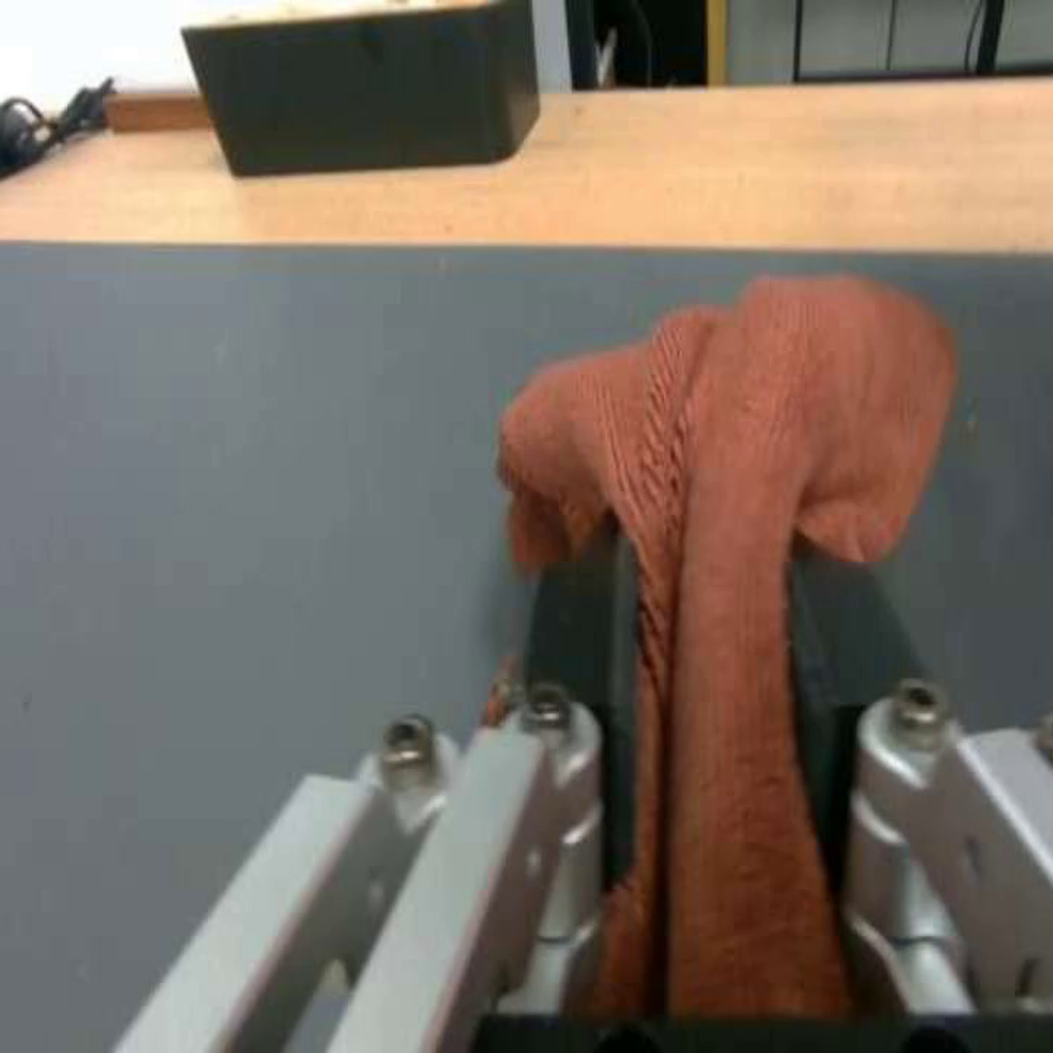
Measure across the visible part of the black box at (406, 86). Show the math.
True size: about 23.2 cm
Edges: (207, 102), (535, 76)
Size in the image = sqrt((535 - 207)^2 + (102 - 76)^2) = 329 px
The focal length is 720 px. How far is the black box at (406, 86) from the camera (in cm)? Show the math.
Depth = focal length * true size / size in the image = 720 * 23.2 / 329 = 50.8 cm
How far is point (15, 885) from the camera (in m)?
0.183
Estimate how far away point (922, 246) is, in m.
0.365
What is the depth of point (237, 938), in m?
0.063
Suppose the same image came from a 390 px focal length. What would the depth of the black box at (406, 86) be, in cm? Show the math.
Depth = focal length * true size / size in the image = 390 * 23.2 / 329 = 27.5 cm
